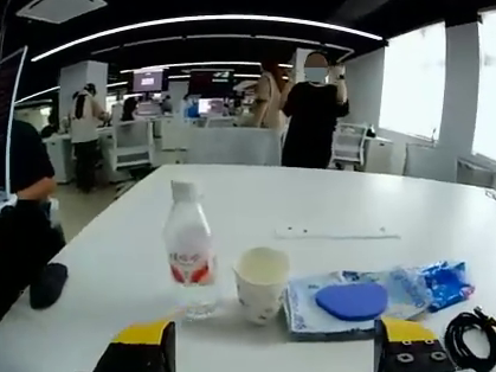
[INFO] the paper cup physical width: 0.05 m
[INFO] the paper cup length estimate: 0.10 m
